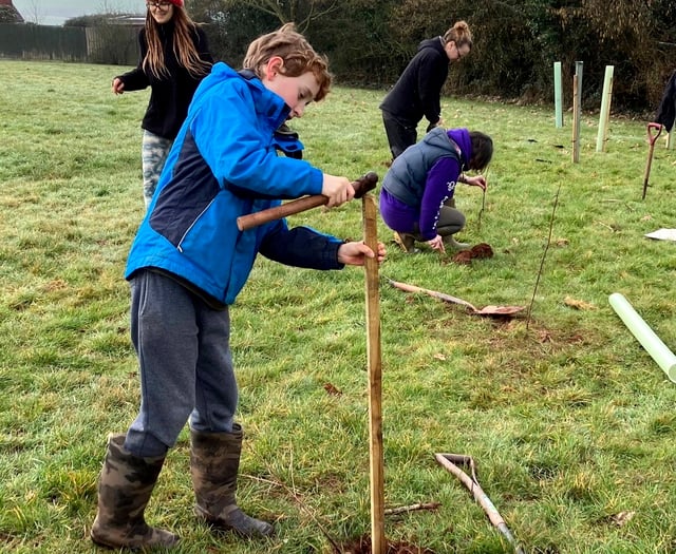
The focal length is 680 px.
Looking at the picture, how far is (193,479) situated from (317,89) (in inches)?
59.2

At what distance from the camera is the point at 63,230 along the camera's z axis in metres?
6.20

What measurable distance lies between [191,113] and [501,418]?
85.9 inches

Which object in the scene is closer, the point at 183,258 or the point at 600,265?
the point at 183,258

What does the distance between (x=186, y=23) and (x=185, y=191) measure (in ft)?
10.4

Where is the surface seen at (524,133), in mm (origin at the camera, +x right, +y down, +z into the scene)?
(3586, -2763, 13102)

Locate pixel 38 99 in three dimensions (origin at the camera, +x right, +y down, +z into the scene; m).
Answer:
(-6.61, -3.92, 15.03)

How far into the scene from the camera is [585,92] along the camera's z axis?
18.8 meters

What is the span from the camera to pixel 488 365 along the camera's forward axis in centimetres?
393

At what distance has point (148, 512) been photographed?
264cm

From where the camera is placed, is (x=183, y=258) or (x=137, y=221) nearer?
(x=183, y=258)

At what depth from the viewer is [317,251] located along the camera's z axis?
2398mm

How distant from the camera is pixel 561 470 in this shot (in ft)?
9.79

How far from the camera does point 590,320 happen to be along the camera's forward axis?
4594 mm

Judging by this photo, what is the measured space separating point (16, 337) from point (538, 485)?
3.12m

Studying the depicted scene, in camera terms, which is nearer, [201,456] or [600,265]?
[201,456]

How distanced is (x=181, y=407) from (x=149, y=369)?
0.54 ft

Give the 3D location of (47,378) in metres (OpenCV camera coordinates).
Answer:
(-1.56, 0.54, 3.65)

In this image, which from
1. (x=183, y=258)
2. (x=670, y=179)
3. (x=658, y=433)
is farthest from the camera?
(x=670, y=179)

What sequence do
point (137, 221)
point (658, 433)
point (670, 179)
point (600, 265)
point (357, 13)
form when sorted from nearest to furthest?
point (658, 433) → point (600, 265) → point (137, 221) → point (670, 179) → point (357, 13)

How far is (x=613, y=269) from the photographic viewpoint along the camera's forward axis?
5.51 m

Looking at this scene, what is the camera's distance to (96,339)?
413 cm

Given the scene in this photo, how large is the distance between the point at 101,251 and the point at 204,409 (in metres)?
3.72
